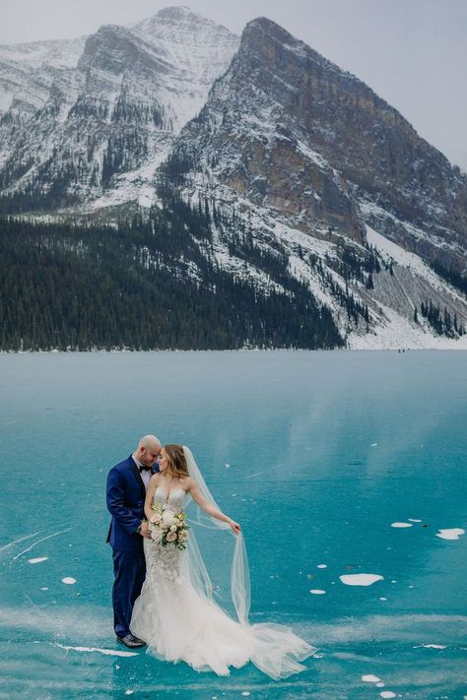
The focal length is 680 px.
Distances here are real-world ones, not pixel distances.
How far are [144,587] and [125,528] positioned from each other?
0.96m

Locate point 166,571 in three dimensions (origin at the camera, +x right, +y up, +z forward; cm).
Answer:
(-92, -301, 921)

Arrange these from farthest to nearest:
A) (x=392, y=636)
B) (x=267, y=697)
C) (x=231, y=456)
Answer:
1. (x=231, y=456)
2. (x=392, y=636)
3. (x=267, y=697)

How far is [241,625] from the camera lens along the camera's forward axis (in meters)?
9.46

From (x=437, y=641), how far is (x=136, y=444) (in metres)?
18.6

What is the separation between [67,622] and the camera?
10.2 meters

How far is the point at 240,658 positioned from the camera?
29.7ft

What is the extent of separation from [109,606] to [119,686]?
8.45 feet

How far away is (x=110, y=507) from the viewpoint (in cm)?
909

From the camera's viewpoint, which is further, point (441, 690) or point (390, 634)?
point (390, 634)

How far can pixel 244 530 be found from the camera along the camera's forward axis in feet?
49.9

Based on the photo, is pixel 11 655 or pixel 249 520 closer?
pixel 11 655

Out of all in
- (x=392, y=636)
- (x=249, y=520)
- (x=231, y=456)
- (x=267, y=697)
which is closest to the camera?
(x=267, y=697)

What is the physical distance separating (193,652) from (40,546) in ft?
19.5

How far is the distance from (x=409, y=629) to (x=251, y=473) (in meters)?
12.1

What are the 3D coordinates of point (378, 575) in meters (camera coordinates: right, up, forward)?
(2.62, -4.07, 12.26)

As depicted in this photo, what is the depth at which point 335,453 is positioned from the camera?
2561cm

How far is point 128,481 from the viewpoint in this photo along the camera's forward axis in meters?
9.20

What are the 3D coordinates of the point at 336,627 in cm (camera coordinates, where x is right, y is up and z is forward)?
(153, -412, 1007)

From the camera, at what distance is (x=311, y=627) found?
33.1 ft

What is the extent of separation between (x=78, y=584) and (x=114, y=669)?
3265 millimetres

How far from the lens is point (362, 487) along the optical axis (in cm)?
1973

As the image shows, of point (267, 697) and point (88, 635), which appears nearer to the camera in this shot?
point (267, 697)
